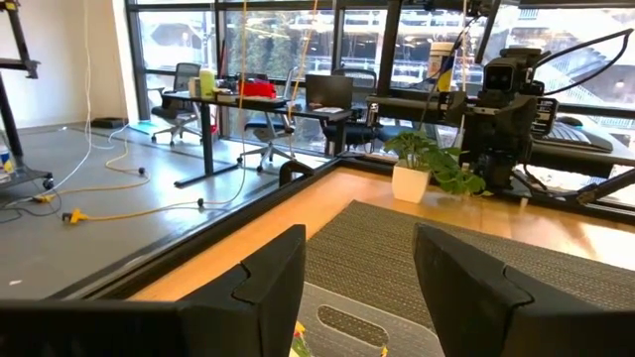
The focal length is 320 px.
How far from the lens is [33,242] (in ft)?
6.041

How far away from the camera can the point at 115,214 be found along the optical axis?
222.4cm

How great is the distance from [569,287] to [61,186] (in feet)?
10.670

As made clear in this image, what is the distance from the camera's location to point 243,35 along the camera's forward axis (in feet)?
12.155

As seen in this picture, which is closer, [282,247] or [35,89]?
[282,247]

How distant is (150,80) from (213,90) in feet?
8.796

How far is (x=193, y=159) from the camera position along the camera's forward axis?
11.416ft

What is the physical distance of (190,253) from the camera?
417 mm

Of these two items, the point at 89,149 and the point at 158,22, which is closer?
the point at 89,149

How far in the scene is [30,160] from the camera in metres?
3.052

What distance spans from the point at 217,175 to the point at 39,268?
1.610m

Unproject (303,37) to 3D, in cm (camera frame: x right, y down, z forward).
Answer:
(-19.0, -160.2, 354.6)

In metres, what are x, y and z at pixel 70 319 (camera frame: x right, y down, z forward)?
(-0.027, 0.015, 0.035)

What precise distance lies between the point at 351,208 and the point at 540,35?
316.1cm

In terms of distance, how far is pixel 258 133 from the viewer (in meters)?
3.278

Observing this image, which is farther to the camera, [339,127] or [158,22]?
[158,22]

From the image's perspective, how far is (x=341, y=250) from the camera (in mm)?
461
